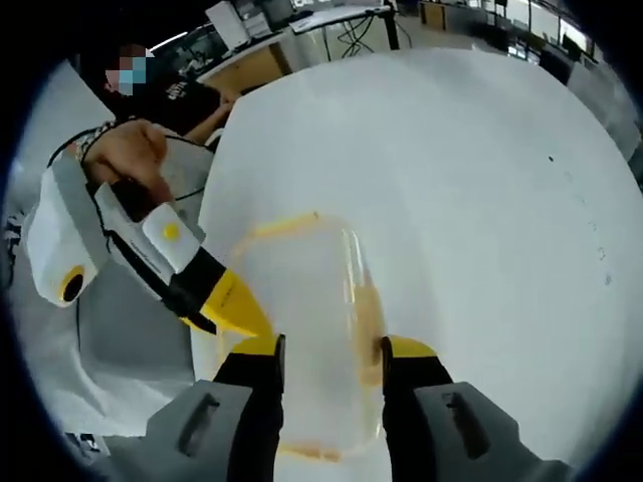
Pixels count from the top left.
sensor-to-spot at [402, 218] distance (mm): 211
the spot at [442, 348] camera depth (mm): 154
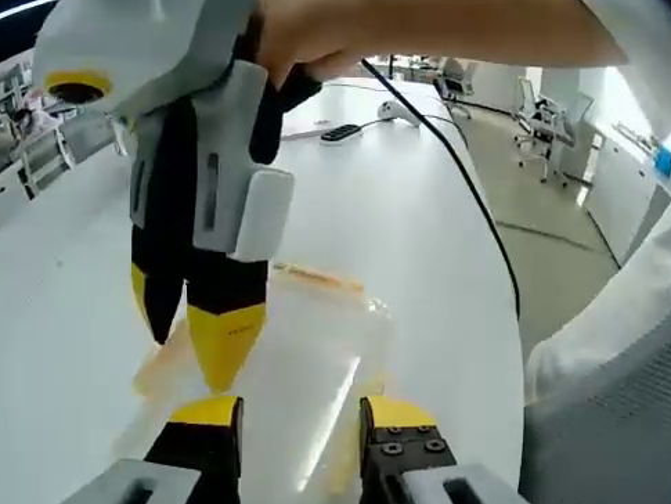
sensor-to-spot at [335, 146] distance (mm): 569
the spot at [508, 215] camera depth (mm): 1845
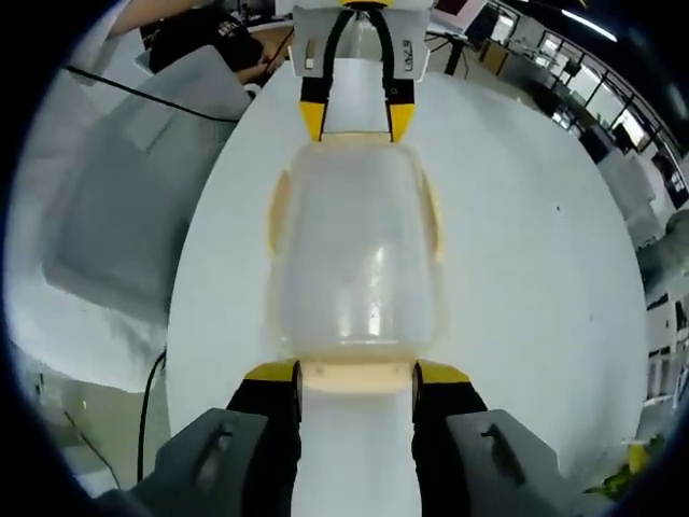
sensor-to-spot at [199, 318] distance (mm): 189
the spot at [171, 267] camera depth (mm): 211
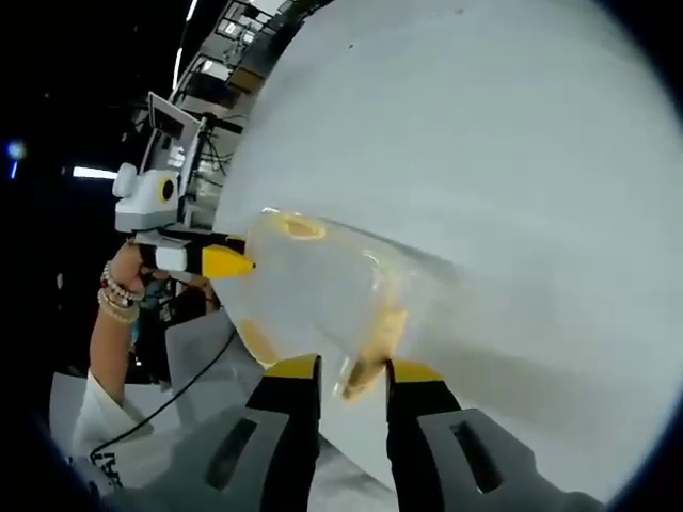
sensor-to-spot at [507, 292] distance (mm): 123
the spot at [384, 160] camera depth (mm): 205
